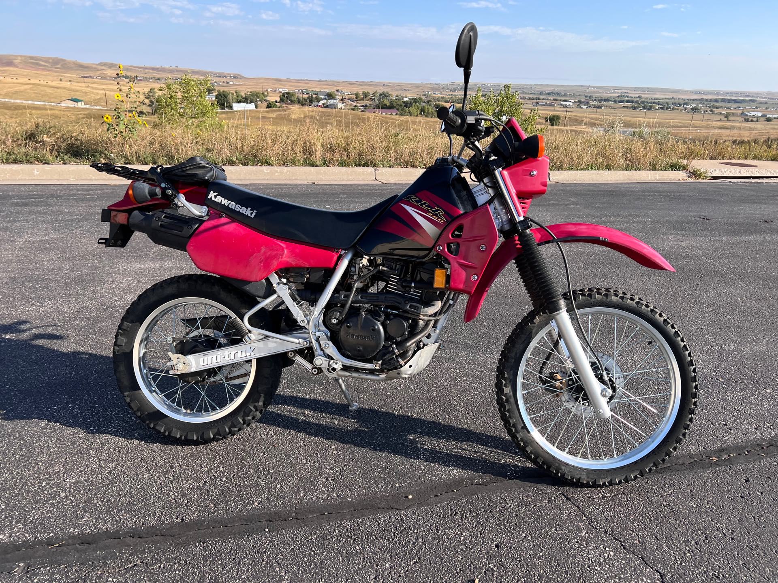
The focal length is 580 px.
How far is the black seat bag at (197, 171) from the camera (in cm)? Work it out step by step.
Edges: (162, 175), (223, 168)
Physical size ≈ 32.2 cm
Size in pixels = √((223 − 162)² + (175 − 168)²) = 61 px
Depth = focal length × physical size ÷ size in pixels = 580 × 32.2 ÷ 61 = 306.2 cm
